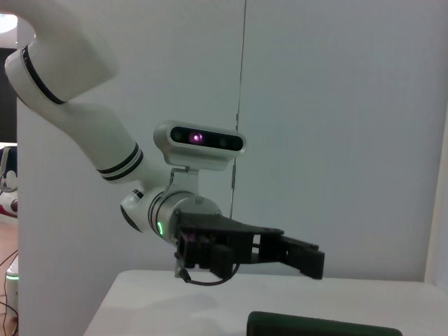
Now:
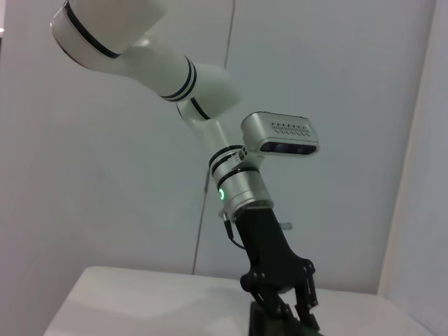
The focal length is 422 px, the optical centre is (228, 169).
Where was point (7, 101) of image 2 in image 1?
[27, 113]
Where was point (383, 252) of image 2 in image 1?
[427, 238]
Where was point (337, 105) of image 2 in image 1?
[365, 85]
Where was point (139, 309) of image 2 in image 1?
[172, 314]
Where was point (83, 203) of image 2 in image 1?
[110, 208]
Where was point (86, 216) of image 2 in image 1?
[114, 222]
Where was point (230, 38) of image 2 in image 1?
[245, 26]
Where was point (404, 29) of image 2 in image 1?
out of view
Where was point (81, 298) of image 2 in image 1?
[113, 306]
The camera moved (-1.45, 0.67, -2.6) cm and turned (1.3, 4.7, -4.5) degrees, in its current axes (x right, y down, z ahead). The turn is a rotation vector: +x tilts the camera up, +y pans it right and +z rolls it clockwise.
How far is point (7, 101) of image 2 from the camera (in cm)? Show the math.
Match in image 1: (27, 113)
Lens distortion: small
Without the rotation = (27, 113) rotated by (-1.3, -4.7, 4.5) degrees = (-12, 103)
Parallax in x = -12 - 7 = -19 px
Pixels from centre = -12 - 228 = -240 px
Depth = (focal length * move right - pixels from centre * move ahead) / parallax = (422 * (-1.45) - (-240) * (-2.6)) / (-19) = (-611.9 - 624) / (-19) = -1235.9 / (-19) = 65.0 cm
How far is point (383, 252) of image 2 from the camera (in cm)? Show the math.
Match in image 1: (427, 238)
Lens distortion: small
Without the rotation = (427, 238) rotated by (-1.3, -4.7, 4.5) degrees = (381, 259)
Parallax in y = 259 - 252 = 7 px, too small to triangulate
Depth: about 77.0 cm
